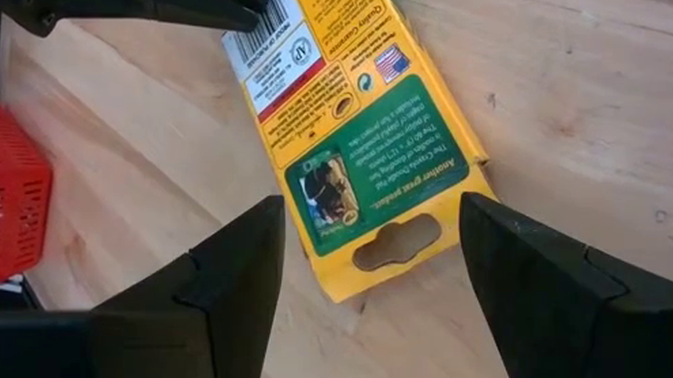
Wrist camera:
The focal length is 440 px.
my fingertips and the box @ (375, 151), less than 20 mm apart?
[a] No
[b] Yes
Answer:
[a] No
